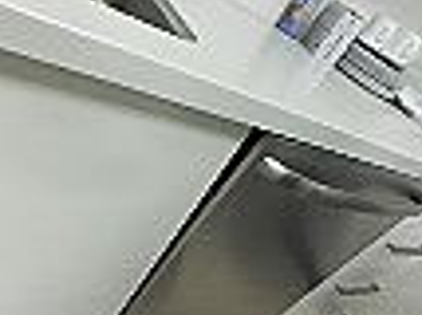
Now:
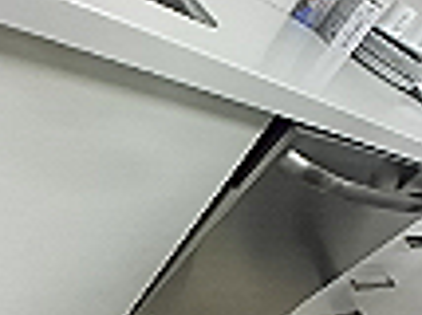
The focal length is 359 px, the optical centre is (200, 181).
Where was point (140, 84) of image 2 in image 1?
[121, 99]
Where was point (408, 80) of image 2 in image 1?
[390, 91]
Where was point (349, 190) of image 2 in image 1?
[326, 195]
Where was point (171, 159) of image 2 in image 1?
[154, 168]
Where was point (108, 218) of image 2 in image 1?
[93, 225]
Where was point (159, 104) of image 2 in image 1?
[141, 116]
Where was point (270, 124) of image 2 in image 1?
[249, 135]
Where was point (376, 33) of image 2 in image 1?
[359, 45]
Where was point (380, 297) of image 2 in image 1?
[365, 301]
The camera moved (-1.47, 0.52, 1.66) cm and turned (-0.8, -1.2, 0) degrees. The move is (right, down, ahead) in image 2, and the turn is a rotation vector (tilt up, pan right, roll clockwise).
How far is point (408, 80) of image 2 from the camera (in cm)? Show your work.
Match in image 1: (390, 91)
Lens distortion: small
With the camera's turn undone = (390, 91) rotated by (0.8, 1.2, 0) degrees = (400, 85)
Shift in x = 400 - 408 = -8 px, too small to triangulate
Estimated depth: about 107.0 cm
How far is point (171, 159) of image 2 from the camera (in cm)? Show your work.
Match in image 1: (154, 168)
Lens distortion: small
With the camera's turn undone = (154, 168) rotated by (0.8, 1.2, 0) degrees = (162, 163)
Shift in x = 162 - 171 = -9 px, too small to triangulate
Estimated depth: about 49.0 cm
